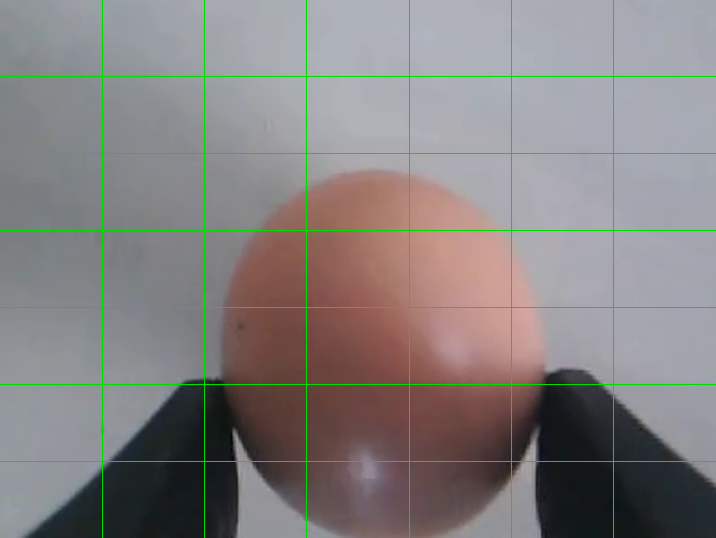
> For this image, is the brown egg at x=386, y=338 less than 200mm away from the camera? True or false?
True.
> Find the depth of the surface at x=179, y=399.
111mm.
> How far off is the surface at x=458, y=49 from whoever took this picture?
147mm.
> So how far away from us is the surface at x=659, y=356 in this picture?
152mm.
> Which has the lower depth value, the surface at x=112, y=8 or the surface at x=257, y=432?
The surface at x=257, y=432.
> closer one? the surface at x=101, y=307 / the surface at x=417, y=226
The surface at x=417, y=226.
